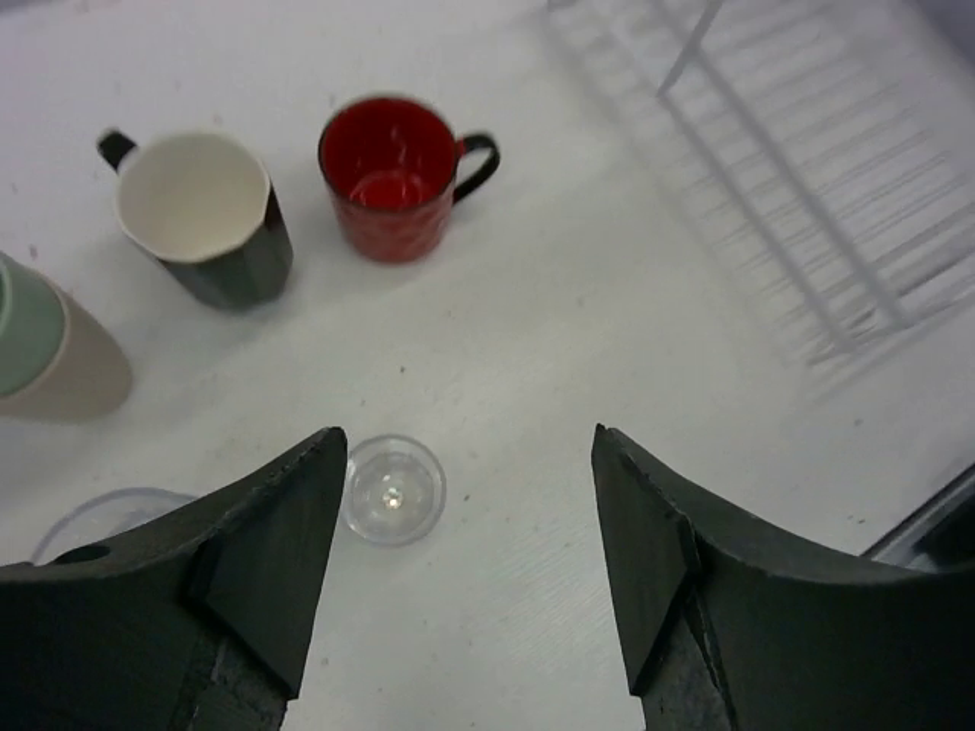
the black mug seen at column 194, row 197 how wide
Report lengths in cm.

8.0 cm

What distance separates the beige tumbler from the camera? Report lengths in cm.

31.1 cm

Out of the dish rack and the black mug seen at column 194, row 197, which is closer in?

the black mug

